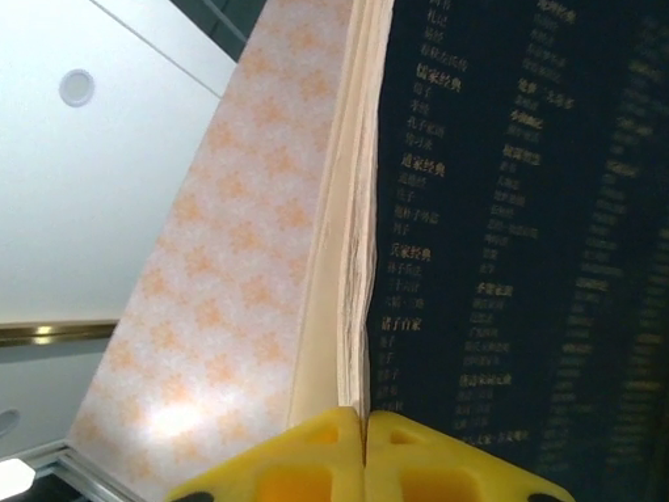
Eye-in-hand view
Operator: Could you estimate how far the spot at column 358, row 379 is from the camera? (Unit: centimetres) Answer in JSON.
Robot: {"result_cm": 9.7}
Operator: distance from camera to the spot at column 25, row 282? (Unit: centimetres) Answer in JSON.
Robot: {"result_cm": 200.9}
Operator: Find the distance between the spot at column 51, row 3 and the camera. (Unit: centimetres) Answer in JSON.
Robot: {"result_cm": 172.8}
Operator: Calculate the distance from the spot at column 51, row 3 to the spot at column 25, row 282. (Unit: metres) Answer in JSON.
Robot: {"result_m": 1.004}
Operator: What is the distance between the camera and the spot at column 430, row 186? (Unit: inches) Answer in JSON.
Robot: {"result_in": 4.8}
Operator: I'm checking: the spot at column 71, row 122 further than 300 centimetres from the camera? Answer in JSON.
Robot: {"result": false}
